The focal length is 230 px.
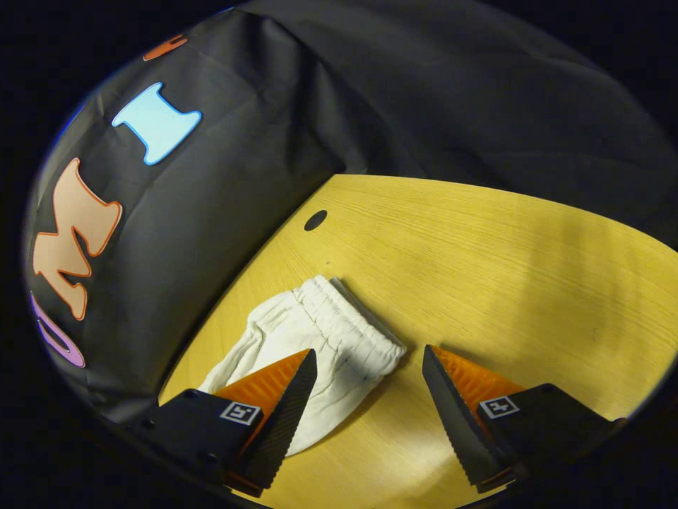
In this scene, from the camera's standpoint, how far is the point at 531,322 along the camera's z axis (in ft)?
0.35

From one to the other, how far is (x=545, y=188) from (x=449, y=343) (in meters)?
0.65

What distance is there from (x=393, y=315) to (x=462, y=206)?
15.4 cm

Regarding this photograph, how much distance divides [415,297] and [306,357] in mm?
110

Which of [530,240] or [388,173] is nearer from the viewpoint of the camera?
[530,240]

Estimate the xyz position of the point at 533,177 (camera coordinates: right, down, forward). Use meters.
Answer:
(0.531, -0.255, 0.428)

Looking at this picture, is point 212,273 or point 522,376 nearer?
point 522,376

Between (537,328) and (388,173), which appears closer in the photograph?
(537,328)

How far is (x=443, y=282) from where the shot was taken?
181 millimetres

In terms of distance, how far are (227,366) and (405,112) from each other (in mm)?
783

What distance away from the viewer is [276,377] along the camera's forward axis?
0.10 metres

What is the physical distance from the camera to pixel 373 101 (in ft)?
1.78

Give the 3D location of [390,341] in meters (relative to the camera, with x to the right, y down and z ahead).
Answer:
(0.037, 0.073, 0.153)

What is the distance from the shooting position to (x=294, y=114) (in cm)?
48.4

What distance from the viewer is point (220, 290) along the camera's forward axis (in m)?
0.54

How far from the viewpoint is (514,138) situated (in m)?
0.38

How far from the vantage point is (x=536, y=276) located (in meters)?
0.12

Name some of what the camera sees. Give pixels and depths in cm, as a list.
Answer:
- trousers (280,339): 23.5 cm
